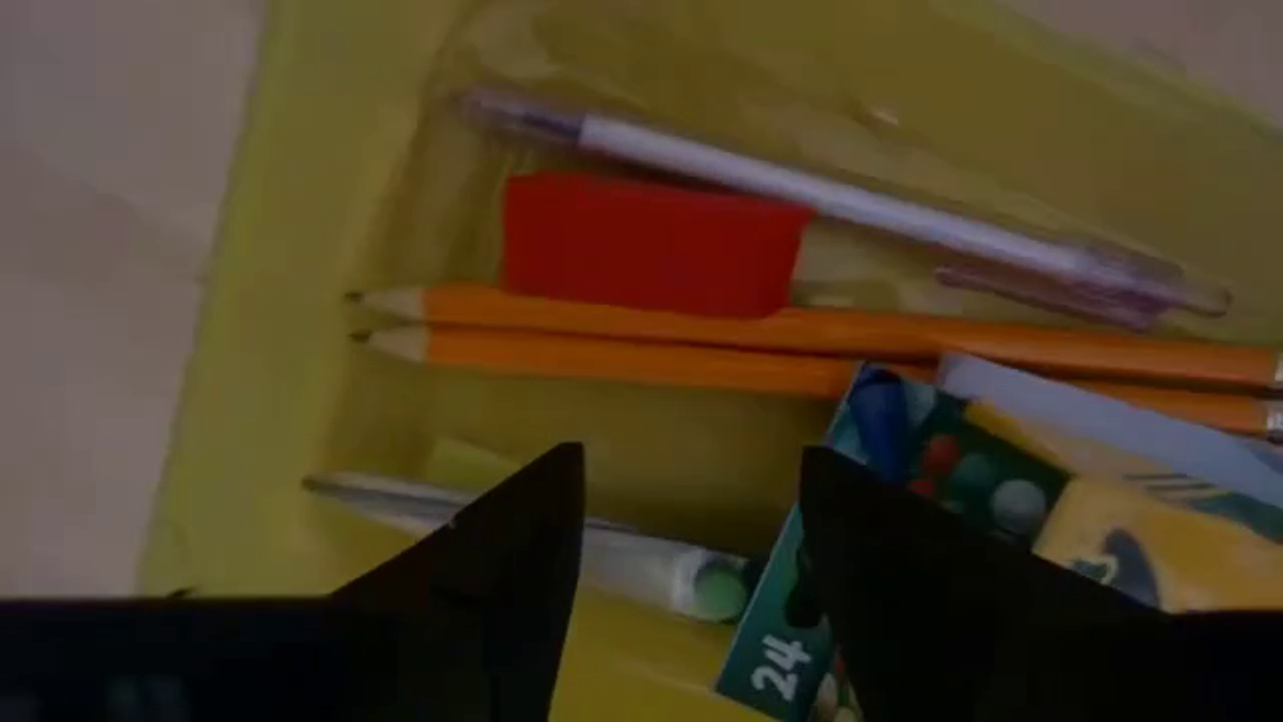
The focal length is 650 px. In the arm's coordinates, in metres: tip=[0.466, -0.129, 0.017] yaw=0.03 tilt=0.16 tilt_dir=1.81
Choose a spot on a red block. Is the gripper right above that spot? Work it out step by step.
Red block: at (652, 245)
Where the gripper would land: (702, 454)
Error right in the picture ≈ -0.009 m
Error up in the picture ≈ 0.038 m
Picture right, in the arm's axes = (cos(yaw), sin(yaw)) = (cos(0.03), sin(0.03)) = (1.000, 0.030)
Picture up, in the arm's axes = (-sin(yaw), cos(yaw)) = (-0.030, 1.000)
Move = error right * picture right + error up * picture up = -0.009 * (1.000, 0.030) + 0.038 * (-0.030, 1.000) = (-0.010, 0.038) m
New position = tip + move = (0.466, -0.129) + (-0.010, 0.038) = (0.456, -0.091) m
Length of the move = sqrt((-0.010)^2 + 0.038^2) = 0.039 m
Lined up (within 0.02 m)? 0.039 >= 0.02, so no
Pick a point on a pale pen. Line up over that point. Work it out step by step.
Pale pen: at (842, 201)
Where the gripper would land: (702, 454)
Error right in the picture ≈ 0.022 m
Error up in the picture ≈ 0.045 m
Picture right, in the arm's axes = (cos(yaw), sin(yaw)) = (cos(0.03), sin(0.03)) = (1.000, 0.030)
Picture up, in the arm's axes = (-sin(yaw), cos(yaw)) = (-0.030, 1.000)
Move = error right * picture right + error up * picture up = 0.022 * (1.000, 0.030) + 0.045 * (-0.030, 1.000) = (0.021, 0.046) m
New position = tip + move = (0.466, -0.129) + (0.021, 0.046) = (0.487, -0.083) m
Length of the move = sqrt(0.021^2 + 0.046^2) = 0.051 m
Lined up before moving (within 0.02 m)? 0.051 >= 0.02, so no
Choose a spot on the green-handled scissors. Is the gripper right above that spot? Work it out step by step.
Green-handled scissors: at (624, 572)
Where the gripper would land: (702, 454)
Error right in the picture ≈ -0.015 m
Error up in the picture ≈ -0.020 m
Picture right, in the arm's axes = (cos(yaw), sin(yaw)) = (cos(0.03), sin(0.03)) = (1.000, 0.030)
Picture up, in the arm's axes = (-sin(yaw), cos(yaw)) = (-0.030, 1.000)
Move = error right * picture right + error up * picture up = -0.015 * (1.000, 0.030) + (-0.020) * (-0.030, 1.000) = (-0.014, -0.020) m
New position = tip + move = (0.466, -0.129) + (-0.014, -0.020) = (0.452, -0.149) m
Length of the move = sqrt((-0.014)^2 + (-0.020)^2) = 0.024 m
Lined up (within 0.02 m)? 0.024 >= 0.02, so no
